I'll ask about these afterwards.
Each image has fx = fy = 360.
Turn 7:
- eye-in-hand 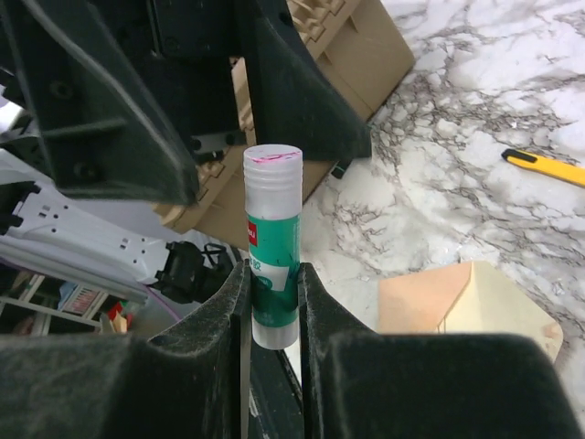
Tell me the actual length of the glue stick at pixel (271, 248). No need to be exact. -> Probably 8 cm.
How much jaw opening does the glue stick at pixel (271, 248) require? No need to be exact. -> Best guess: 2 cm.
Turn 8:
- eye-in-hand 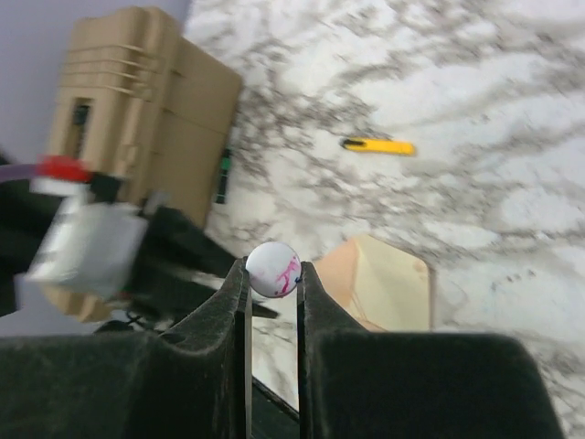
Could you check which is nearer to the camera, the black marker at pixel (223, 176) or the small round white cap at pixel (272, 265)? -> The small round white cap.
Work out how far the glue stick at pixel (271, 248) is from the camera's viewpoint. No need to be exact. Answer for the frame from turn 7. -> Looks like 12 cm.
